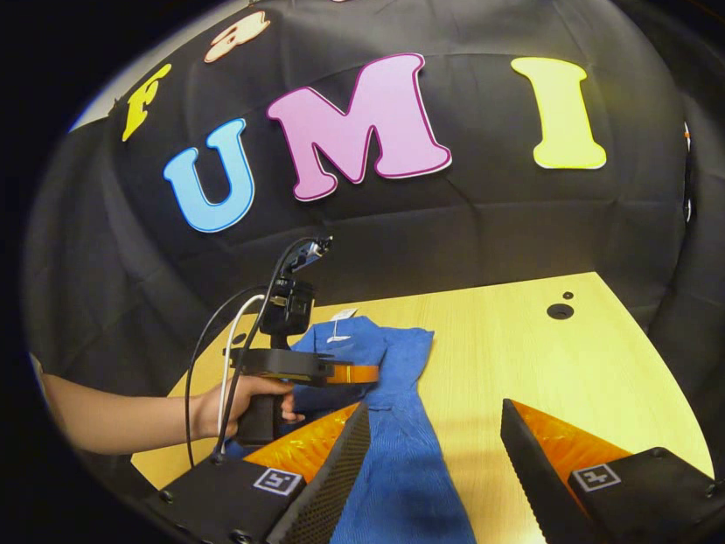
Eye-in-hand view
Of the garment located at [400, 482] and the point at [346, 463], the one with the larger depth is the garment located at [400, 482].
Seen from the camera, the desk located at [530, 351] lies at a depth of 15.0 inches.
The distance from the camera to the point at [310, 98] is 19.3 inches.
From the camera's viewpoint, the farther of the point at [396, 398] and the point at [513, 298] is the point at [513, 298].
